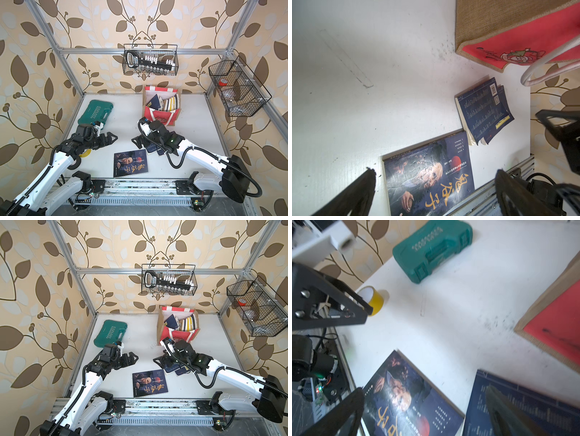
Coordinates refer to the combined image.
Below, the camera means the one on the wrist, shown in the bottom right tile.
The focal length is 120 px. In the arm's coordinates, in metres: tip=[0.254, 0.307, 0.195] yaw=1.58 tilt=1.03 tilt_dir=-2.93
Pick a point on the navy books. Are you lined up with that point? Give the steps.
Navy books: at (527, 406)
Spot straight below the gripper: (451, 399)
Gap right in the image ≈ 0.120 m
Gap up in the image ≈ -0.010 m
Image right, in the arm's axes = (cos(yaw), sin(yaw)) = (cos(1.58), sin(1.58)) = (-0.009, 1.000)
Image up, in the arm's axes = (-sin(yaw), cos(yaw)) = (-1.000, -0.009)
Move = gap right · image right + gap up · image up = 0.120 · (-0.009, 1.000) + (-0.010) · (-1.000, -0.009) = (0.009, 0.120) m
New position = tip + move = (0.254, 0.307) + (0.009, 0.120) = (0.263, 0.427) m
Distance to move = √(0.009² + 0.120²) = 0.120 m
Lined up (within 0.02 m)? 0.120 ≥ 0.02, so no
